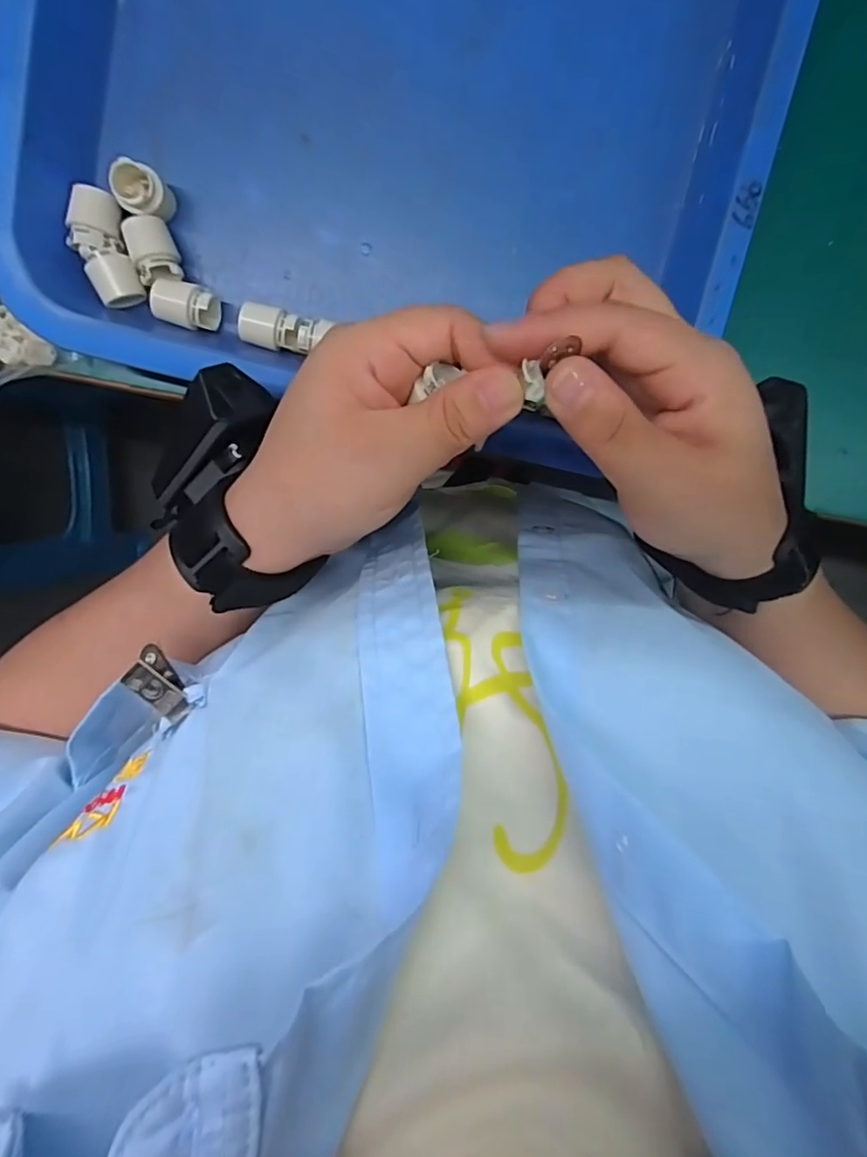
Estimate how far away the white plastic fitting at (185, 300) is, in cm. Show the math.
Endpoints: (148, 293), (221, 316)
True span ≈ 3.8 cm
Span in the image = √((221 − 148)² + (316 − 293)²) = 77 px
Focal length ≈ 560 px
Distance from the camera = focal length × true span / span in the image = 560 × 3.8 / 77 = 27.6 cm
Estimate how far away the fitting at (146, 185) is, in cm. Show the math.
Endpoints: (107, 178), (176, 203)
True span ≈ 3.5 cm
Span in the image = √((176 − 107)² + (203 − 178)²) = 73 px
Distance from the camera = focal length × true span / span in the image = 560 × 3.5 / 73 = 26.8 cm
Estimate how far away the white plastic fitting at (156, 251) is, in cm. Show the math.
Endpoints: (123, 220), (182, 277)
True span ≈ 4.0 cm
Span in the image = √((182 − 123)² + (277 − 220)²) = 82 px
Distance from the camera = focal length × true span / span in the image = 560 × 4.0 / 82 = 27.3 cm
